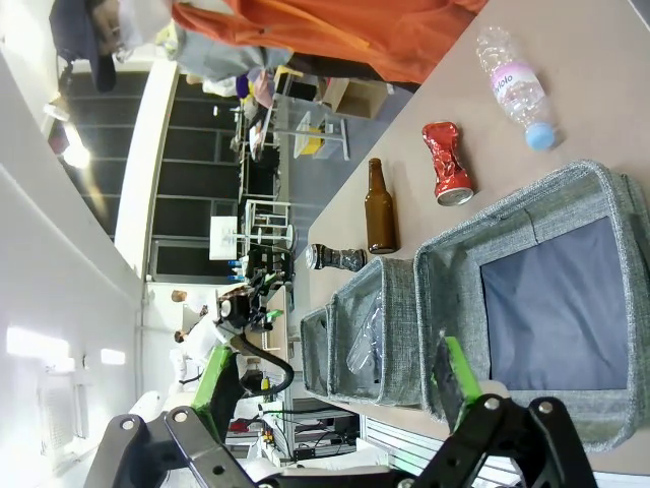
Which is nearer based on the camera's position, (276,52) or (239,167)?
(276,52)

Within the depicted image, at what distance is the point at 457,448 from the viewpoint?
0.08 metres

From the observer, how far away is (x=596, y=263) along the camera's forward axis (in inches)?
11.02

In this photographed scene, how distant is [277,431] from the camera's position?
7.683 ft

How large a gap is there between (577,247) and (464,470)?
319 mm

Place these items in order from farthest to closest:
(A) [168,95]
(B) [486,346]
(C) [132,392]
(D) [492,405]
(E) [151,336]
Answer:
(A) [168,95]
(E) [151,336]
(C) [132,392]
(B) [486,346]
(D) [492,405]

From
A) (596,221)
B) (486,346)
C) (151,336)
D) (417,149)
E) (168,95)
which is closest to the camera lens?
(596,221)

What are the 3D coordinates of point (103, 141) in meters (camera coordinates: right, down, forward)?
(-3.682, -1.797, 5.152)

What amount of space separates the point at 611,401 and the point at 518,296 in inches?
6.61

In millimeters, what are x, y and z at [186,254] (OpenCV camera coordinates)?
(-2210, 68, 5581)

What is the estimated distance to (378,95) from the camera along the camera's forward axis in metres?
2.42

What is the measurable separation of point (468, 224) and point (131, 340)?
203.47 inches

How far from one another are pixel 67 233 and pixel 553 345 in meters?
3.38

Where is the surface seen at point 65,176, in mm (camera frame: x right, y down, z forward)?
(-2189, -623, 2518)

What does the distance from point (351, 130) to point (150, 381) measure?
441.1 cm

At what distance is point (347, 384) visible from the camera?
727 millimetres

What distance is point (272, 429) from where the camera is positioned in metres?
2.41

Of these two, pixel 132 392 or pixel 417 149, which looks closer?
pixel 417 149

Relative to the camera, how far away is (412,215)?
638 millimetres

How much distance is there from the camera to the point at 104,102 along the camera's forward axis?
17.336 ft

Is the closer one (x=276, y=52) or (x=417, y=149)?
(x=417, y=149)

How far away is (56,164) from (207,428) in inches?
124.26

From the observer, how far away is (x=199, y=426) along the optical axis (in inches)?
3.64
